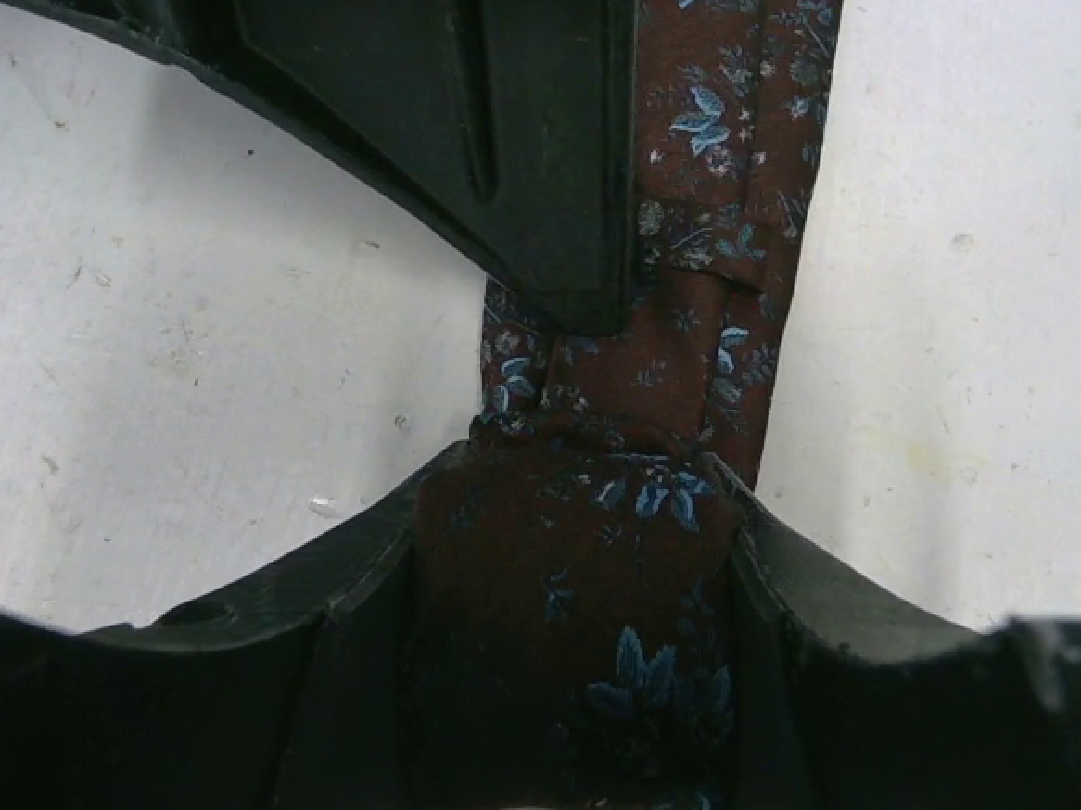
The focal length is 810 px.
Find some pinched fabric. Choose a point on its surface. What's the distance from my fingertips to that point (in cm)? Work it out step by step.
Where the fingertips would meet: at (585, 466), depth: about 14.9 cm
Pinched fabric: at (575, 521), depth: about 10.5 cm
Forward = object depth - fingertip depth = 10.5 - 14.9 = -4.4 cm
Right of the fingertips: about 0.0 cm
Down from the fingertips: about 0.2 cm
Total distance = sqrt(forward^2 + right^2 + down^2) = sqrt((-4.4)^2 + 0.0^2 + 0.2^2) = 4.4 cm
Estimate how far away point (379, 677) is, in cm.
8.9
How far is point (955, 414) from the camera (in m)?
0.17
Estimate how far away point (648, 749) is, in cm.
10.4
